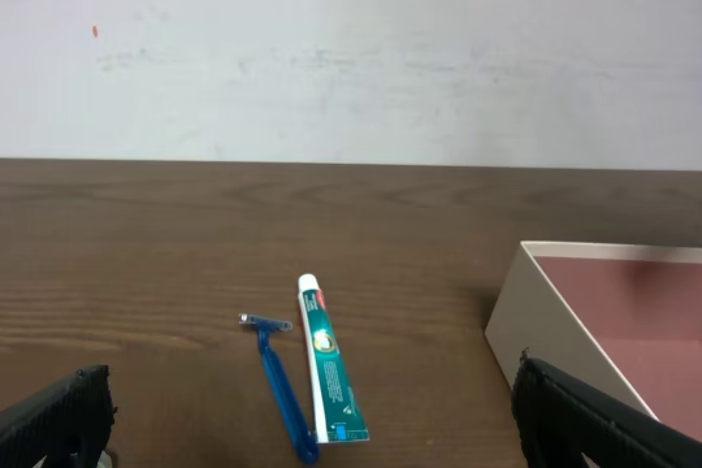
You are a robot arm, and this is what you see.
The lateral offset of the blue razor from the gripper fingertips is 1 inch left.
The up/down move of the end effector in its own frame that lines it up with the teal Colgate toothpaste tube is 6 inches down.
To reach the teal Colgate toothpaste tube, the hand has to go right.
